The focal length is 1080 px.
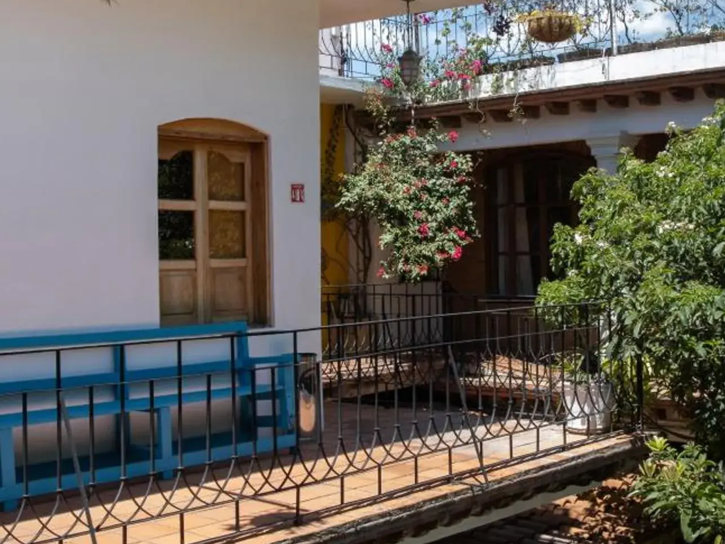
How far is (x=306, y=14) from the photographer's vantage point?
8697 millimetres

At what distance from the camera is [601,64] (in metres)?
12.8

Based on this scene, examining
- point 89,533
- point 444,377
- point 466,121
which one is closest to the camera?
point 89,533

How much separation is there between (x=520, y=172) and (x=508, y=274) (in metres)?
1.44

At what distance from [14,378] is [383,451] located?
2445 millimetres

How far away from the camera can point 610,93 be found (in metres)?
11.4

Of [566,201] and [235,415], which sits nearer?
[235,415]

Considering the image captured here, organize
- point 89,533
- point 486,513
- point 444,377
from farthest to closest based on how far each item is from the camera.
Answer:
point 444,377 → point 486,513 → point 89,533

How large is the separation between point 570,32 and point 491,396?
14.4 feet

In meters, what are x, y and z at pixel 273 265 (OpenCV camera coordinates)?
(-0.69, -0.05, 8.42)

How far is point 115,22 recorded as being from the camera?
23.9 ft

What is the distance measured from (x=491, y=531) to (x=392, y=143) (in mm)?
4070

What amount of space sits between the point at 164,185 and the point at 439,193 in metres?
3.87

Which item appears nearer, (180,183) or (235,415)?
(235,415)

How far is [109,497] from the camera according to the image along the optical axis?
20.8 ft

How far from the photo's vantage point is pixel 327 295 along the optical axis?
12553mm

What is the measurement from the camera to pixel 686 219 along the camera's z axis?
7.35m

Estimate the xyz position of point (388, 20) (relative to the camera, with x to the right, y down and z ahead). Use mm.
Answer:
(325, -3138, 13338)

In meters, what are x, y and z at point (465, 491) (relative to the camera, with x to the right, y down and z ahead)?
(0.62, 1.32, 6.49)

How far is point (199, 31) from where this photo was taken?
7818 millimetres

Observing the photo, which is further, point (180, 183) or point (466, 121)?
point (466, 121)

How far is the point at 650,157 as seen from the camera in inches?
556

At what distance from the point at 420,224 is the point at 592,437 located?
3594 millimetres
